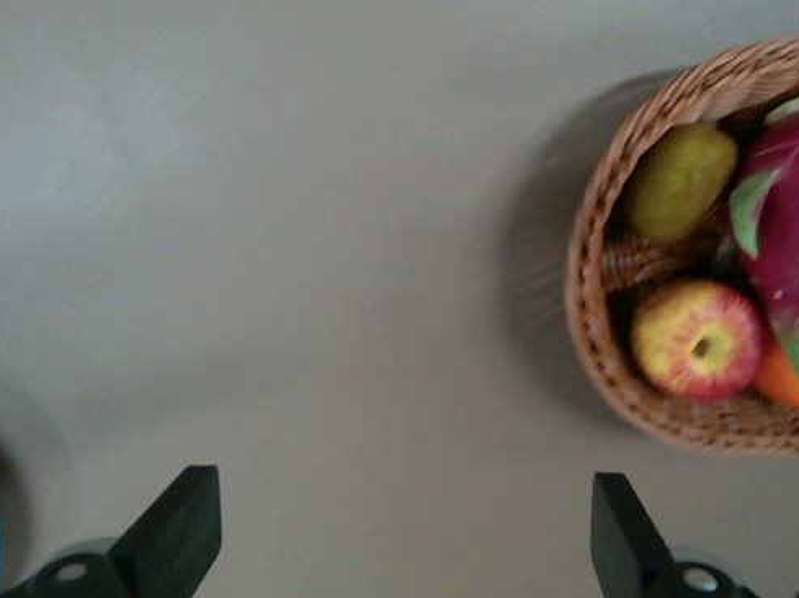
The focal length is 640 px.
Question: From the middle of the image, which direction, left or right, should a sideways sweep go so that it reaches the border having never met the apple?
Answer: left

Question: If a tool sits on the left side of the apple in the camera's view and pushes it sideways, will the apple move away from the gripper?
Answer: yes

